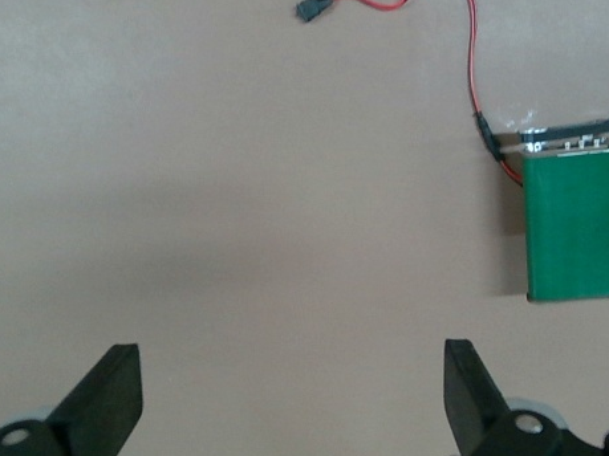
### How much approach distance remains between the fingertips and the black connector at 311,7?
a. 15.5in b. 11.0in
a.

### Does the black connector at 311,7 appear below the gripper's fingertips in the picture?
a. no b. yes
a.

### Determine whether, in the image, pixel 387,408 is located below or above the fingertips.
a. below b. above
a.

